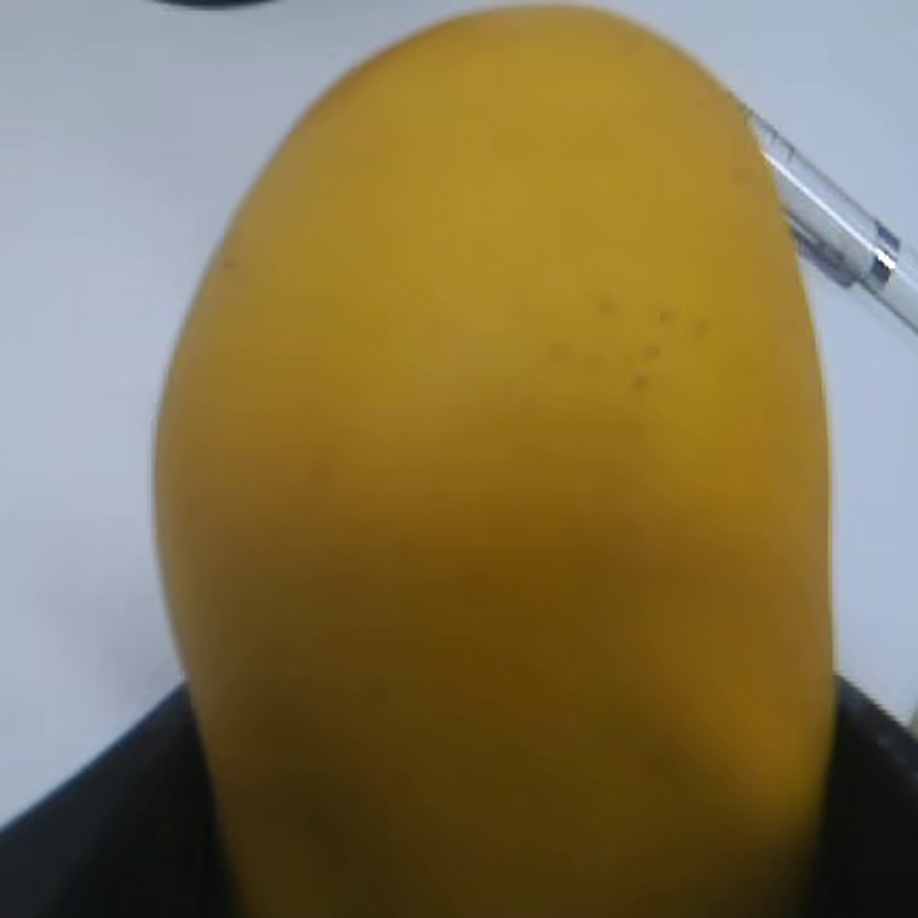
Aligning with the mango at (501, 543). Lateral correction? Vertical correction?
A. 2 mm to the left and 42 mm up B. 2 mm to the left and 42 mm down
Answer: A.
